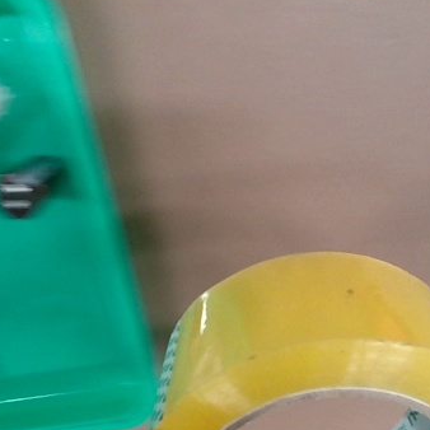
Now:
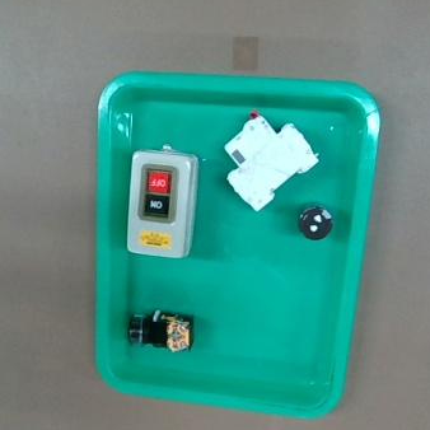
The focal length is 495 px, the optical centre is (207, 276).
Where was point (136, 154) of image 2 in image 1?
out of view
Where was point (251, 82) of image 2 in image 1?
out of view
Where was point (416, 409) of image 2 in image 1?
hidden
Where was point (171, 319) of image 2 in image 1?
out of view
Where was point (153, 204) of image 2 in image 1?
out of view
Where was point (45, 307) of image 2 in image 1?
out of view
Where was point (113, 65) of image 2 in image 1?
out of view
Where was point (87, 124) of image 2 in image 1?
out of view
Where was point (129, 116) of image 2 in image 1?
out of view
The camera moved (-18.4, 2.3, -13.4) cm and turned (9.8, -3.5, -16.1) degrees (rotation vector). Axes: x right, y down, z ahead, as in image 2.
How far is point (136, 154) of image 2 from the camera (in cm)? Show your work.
Match in image 1: out of view, so can't triangulate
Depth by eye ~ 45.5 cm
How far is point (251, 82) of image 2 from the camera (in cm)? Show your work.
Match in image 1: out of view, so can't triangulate
Depth by eye ~ 45.3 cm
